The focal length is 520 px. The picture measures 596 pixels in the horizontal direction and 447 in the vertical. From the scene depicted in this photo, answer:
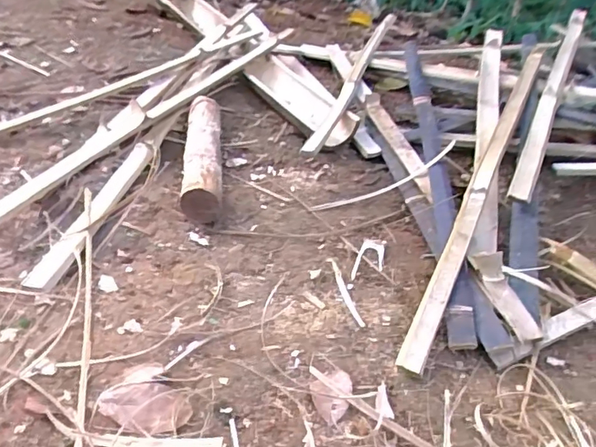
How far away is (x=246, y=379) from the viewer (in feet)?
1.843

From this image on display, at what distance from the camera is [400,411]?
557 millimetres

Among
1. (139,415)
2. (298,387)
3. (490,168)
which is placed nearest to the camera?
(139,415)

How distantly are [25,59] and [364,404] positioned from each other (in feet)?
3.555

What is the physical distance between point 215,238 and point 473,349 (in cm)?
37.1

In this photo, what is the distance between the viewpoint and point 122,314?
0.624 metres

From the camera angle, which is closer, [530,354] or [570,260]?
[530,354]

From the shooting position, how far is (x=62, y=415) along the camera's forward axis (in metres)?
0.504

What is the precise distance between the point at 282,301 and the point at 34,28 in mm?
1105

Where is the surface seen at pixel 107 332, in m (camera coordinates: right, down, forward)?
(-0.219, 0.125, 0.596)

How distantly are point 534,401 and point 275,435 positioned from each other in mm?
292

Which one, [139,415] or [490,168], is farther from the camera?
[490,168]

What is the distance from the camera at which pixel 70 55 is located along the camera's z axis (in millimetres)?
1186

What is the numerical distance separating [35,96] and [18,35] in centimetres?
40.1

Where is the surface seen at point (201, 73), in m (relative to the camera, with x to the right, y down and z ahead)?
(-0.198, -0.307, 1.065)

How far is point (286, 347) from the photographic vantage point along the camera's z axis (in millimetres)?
603

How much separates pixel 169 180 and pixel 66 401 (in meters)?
0.405

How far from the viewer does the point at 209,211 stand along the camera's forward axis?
734 millimetres

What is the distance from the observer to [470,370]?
1.986 feet

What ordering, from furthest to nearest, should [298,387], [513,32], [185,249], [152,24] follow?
[513,32], [152,24], [185,249], [298,387]

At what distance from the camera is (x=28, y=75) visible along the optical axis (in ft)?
3.615

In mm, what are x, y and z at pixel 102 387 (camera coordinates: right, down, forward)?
(-204, 170, 540)

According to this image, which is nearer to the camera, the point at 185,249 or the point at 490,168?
the point at 185,249
